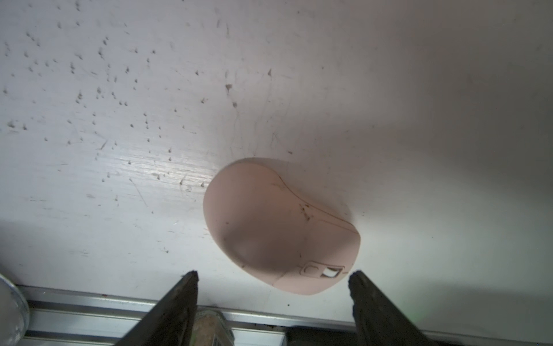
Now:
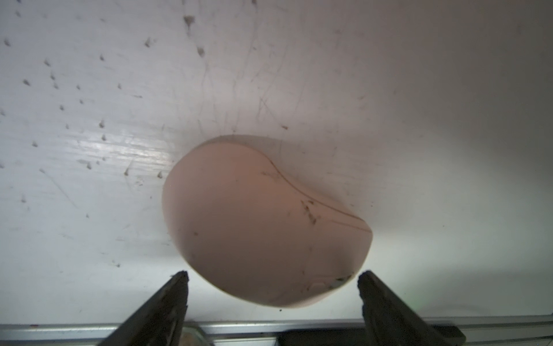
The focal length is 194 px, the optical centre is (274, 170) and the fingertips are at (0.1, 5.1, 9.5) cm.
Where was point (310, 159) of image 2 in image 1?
[310, 175]
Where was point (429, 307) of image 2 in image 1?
[430, 320]
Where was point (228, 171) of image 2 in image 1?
[250, 183]
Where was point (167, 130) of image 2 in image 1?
[210, 154]
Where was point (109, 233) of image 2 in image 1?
[164, 226]
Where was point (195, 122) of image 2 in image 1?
[228, 149]
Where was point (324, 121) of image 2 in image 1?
[319, 148]
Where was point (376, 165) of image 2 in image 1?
[363, 182]
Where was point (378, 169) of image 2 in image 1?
[366, 185]
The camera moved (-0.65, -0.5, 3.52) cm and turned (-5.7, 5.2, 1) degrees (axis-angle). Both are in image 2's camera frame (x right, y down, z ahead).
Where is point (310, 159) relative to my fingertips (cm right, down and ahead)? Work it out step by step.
Match in image 1: (310, 175)
Lens distortion: small
Corrected for the turn = (310, 175) rotated by (5.7, -5.2, -1) degrees = (292, 155)
Parallax in x = 292 - 310 = -18 px
Pixels from centre = 292 - 274 = 18 px
Depth = (focal length × move right - pixels from centre × move ahead) / parallax = (194 × (-0.65) - 18 × 3.52) / (-18) = (-126.1 - 63.36) / (-18) = -189.46 / (-18) = 10.5 cm
Right of the camera = (x - centre x) × depth / focal length = (310 - 274) × 10.5 / 194 = 1.9 cm
Down from the camera = (y - centre y) × depth / focal length = (159 - 170) × 10.5 / 194 = -0.6 cm
From the fingertips = (right, down, depth) - fingertips = (1.9, -0.6, 10.5) - (0.1, 5.1, 9.5) = (1.8, -5.7, 1.0) cm
Between the fingers? no
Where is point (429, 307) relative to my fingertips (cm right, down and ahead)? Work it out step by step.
Match in image 1: (430, 320)
Lens distortion: small
Corrected for the turn = (430, 320) rotated by (5.7, -5.2, -1) degrees = (396, 281)
Parallax in x = 396 - 429 = -33 px
Pixels from centre = 396 - 274 = 122 px
Depth = (focal length × move right - pixels from centre × move ahead) / parallax = (194 × (-0.65) - 122 × 3.52) / (-33) = (-126.1 - 429.44) / (-33) = -555.54 / (-33) = 16.8 cm
Right of the camera ≈ 13.4 cm
Down from the camera ≈ 11.1 cm
From the fingertips = (right, down, depth) - fingertips = (13.4, 11.1, 16.8) - (0.1, 5.1, 9.5) = (13.3, 6.0, 7.3) cm
Between the fingers? no
